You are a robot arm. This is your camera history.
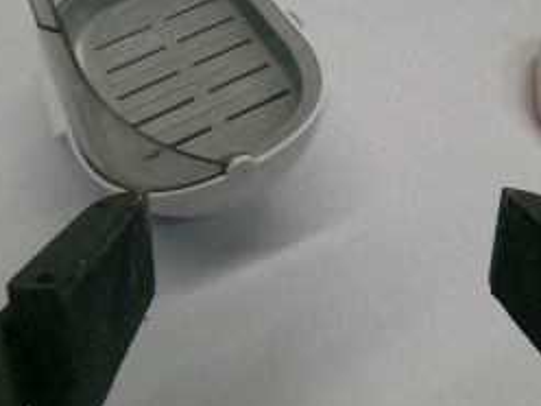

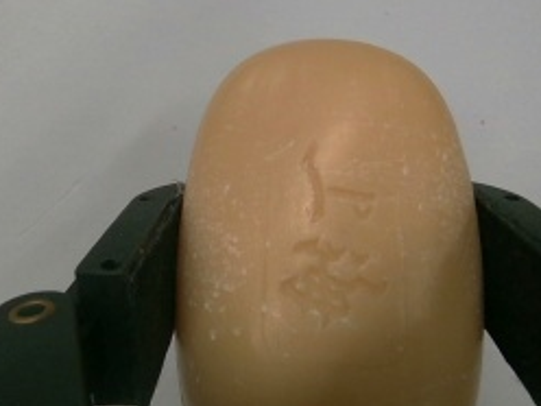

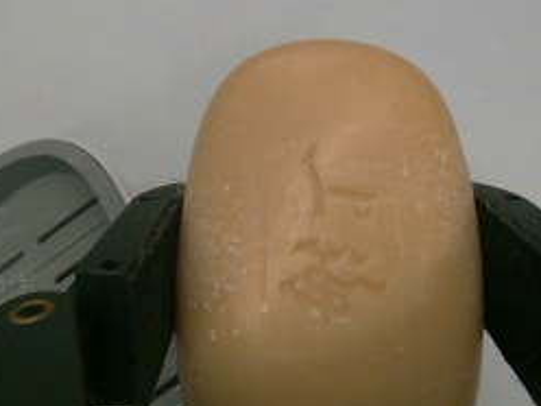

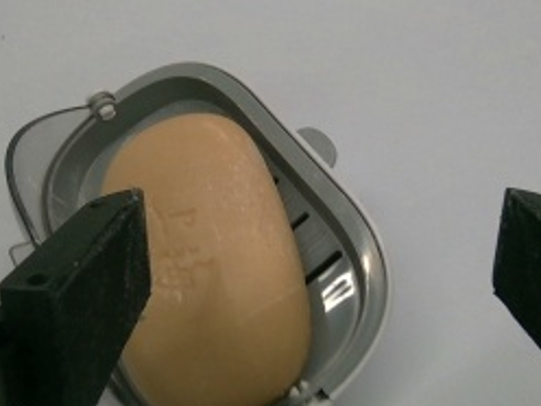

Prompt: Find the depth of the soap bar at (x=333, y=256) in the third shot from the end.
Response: approx. 7 cm

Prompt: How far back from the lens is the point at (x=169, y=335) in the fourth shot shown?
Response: approx. 13 cm

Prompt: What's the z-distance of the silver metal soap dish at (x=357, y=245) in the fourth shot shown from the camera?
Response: approx. 14 cm

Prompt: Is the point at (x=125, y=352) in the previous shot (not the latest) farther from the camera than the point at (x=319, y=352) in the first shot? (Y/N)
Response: N

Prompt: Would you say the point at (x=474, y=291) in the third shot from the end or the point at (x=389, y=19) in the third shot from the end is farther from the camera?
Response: the point at (x=389, y=19) in the third shot from the end

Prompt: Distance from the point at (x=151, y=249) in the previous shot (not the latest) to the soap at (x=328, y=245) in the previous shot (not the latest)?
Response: approx. 3 cm

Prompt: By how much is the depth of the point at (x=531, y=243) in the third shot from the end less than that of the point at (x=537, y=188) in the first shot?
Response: 14 cm

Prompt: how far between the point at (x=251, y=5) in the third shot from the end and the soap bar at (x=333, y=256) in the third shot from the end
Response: approx. 14 cm

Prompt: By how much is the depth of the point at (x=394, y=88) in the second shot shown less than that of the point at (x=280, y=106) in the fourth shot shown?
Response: 15 cm

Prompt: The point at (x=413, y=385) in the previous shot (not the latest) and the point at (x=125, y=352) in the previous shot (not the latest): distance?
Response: approx. 4 cm

